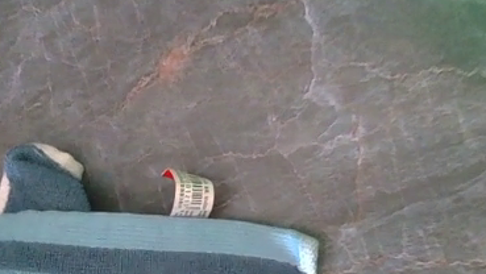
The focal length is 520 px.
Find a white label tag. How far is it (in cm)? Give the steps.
Position in the image: (190, 194)
Edge pixels: (188, 173), (188, 216)
Span in pixels = 216 − 173 = 43 px
True span ≈ 1.7 cm
Distance from the camera = focal length × true span ÷ span in pixels = 520 × 1.7 ÷ 43 = 20.6 cm
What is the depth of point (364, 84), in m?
0.195
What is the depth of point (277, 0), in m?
0.205
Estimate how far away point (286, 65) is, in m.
0.204
